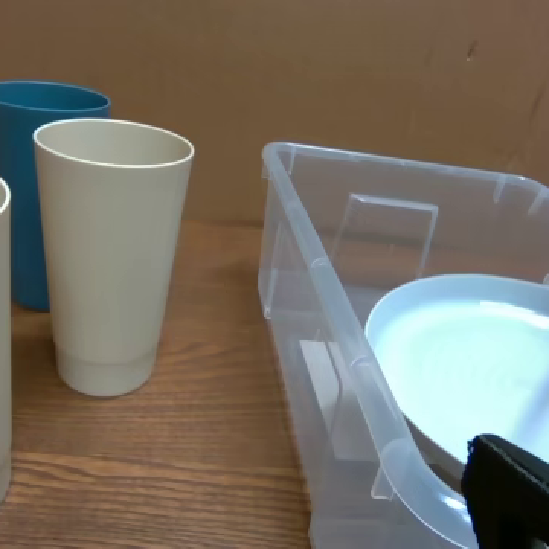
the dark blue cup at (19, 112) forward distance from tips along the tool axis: 25.7 cm
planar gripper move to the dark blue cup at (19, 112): 13.2 cm left; 2.8 cm up
